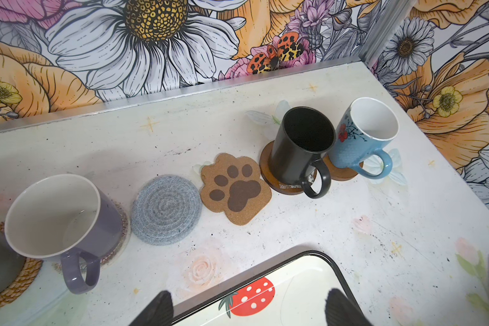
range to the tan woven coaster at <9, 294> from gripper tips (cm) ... 35.0
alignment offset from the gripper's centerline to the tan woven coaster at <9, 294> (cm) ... 29.5 to the left, then 14.6 down
